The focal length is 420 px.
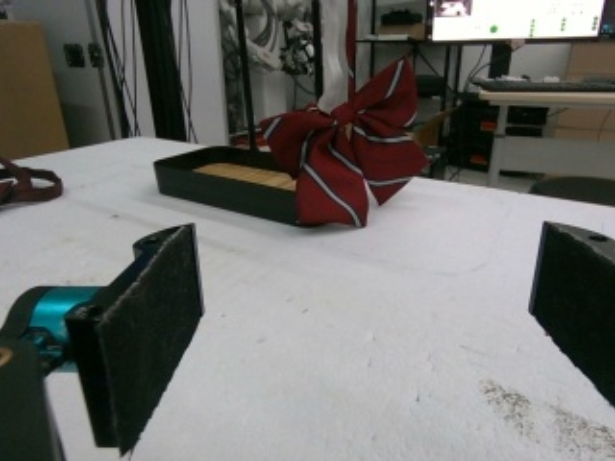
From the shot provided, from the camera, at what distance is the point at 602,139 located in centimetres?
201.6

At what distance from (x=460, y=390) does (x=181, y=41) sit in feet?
5.141

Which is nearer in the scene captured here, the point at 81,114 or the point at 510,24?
the point at 510,24

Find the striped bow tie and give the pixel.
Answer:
[348, 152]

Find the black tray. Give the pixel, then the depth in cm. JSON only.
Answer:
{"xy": [204, 189], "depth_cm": 38.6}

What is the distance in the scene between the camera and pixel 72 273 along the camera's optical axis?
0.277 meters

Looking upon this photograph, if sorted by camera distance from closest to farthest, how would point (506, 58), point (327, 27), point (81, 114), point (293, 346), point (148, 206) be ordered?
point (293, 346) < point (327, 27) < point (148, 206) < point (506, 58) < point (81, 114)

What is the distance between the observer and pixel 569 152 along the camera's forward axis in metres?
1.645

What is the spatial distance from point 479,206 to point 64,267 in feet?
1.099

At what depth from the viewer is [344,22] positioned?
31.9 cm

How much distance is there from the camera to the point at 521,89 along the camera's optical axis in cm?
133.2

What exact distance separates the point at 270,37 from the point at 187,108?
5.048 feet

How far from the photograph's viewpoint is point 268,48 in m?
2.854

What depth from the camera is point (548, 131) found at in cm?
223.0

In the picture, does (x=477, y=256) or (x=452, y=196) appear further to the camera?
(x=452, y=196)

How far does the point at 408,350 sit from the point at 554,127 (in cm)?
246.2

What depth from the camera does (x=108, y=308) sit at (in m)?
0.064

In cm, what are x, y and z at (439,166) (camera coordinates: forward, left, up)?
(180.2, -57.5, 28.1)

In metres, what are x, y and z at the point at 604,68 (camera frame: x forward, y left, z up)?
(1.973, -1.452, 0.794)
